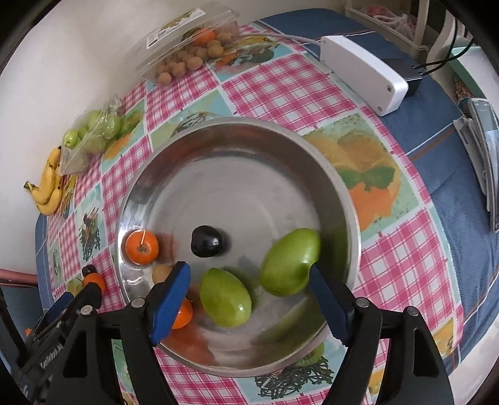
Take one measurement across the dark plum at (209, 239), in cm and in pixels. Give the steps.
True span ~ 2.8 cm
Edge pixels: (209, 226), (209, 257)
Span in pixels = 257 - 226 = 31 px
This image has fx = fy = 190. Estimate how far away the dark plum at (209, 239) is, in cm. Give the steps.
Depth = focal length * true span / span in pixels = 190 * 2.8 / 31 = 17.2 cm
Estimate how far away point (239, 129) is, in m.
0.16
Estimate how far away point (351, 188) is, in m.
0.15
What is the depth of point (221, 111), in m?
0.21
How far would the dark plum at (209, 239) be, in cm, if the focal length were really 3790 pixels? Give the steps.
Depth = focal length * true span / span in pixels = 3790 * 2.8 / 31 = 342.3 cm
